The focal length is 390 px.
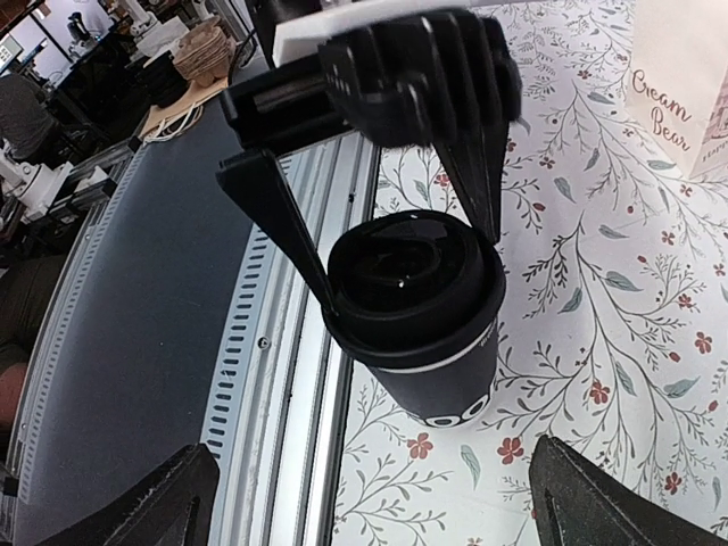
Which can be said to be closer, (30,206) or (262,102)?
(262,102)

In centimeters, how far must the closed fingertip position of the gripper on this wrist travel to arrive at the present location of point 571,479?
5.1

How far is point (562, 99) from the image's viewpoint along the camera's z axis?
14.27 inches

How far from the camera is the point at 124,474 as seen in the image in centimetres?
31.1

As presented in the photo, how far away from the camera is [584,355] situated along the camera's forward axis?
0.242 m

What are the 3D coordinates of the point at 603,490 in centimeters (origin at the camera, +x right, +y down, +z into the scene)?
(4.9, 4.6, 6.1)

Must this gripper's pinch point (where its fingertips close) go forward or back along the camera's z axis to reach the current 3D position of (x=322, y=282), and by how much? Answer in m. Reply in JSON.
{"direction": "forward", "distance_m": 0.067}

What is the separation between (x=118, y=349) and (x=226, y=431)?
20.7 centimetres

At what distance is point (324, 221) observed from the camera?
38.3 centimetres

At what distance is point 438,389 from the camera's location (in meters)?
0.173

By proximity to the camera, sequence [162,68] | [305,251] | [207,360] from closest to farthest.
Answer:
[305,251], [207,360], [162,68]

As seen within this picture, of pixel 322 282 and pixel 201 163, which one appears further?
pixel 201 163

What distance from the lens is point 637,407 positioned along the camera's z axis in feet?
0.688

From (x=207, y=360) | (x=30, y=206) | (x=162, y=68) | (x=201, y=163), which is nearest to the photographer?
(x=207, y=360)

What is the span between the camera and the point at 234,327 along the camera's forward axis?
13.94 inches

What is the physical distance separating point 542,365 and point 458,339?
0.139m

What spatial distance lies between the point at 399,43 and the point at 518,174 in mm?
308

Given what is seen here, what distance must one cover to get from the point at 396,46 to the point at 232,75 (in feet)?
2.405

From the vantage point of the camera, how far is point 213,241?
425 mm

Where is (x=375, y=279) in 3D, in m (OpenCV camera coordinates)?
(0.004, 0.004, 0.168)

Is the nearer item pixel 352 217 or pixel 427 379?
pixel 427 379

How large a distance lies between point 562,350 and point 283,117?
0.234 m

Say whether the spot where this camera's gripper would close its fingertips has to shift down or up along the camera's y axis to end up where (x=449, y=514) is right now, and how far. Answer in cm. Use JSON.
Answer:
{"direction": "down", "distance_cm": 11.1}

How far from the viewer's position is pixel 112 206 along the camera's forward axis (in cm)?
57.7

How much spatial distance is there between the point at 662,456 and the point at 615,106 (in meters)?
0.345

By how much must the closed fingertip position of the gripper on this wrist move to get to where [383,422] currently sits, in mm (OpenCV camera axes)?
(12, 58, 174)

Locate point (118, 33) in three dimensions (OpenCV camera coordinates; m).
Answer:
(-2.411, -2.312, 2.760)
